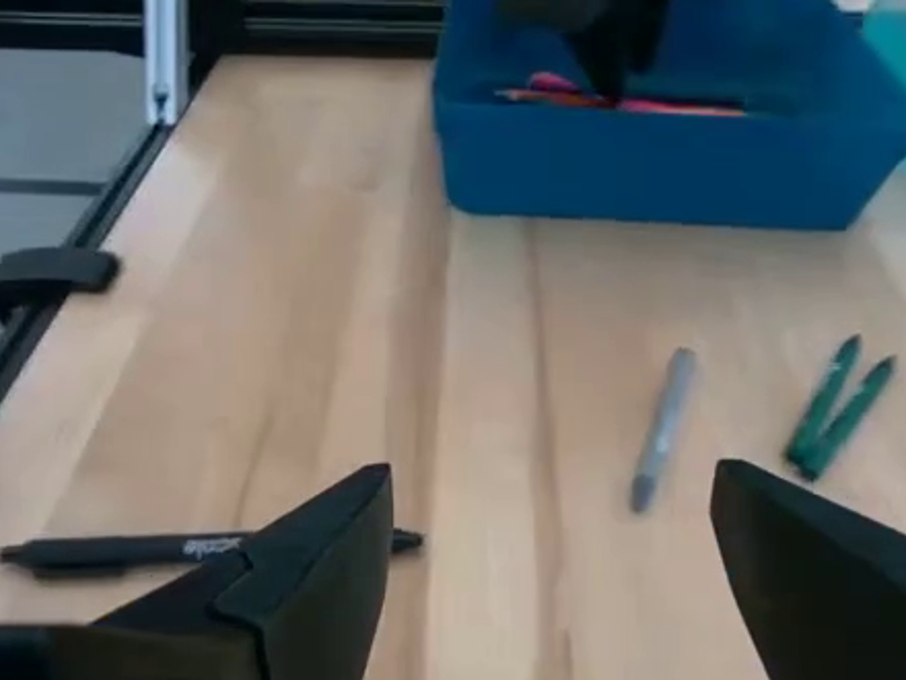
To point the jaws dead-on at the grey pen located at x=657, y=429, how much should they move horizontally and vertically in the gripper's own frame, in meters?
To line the gripper up with the grey pen located at x=657, y=429 in its own frame, it should move 0.059 meters to the right and 0.061 meters down.
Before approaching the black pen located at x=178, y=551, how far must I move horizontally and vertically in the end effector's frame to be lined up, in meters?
It's 0.117 meters to the left and 0.081 meters down.
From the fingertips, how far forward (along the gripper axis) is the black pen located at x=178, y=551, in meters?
Close to 0.097 meters.
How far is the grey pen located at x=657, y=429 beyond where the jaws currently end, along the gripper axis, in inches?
Around 6.1 inches forward.
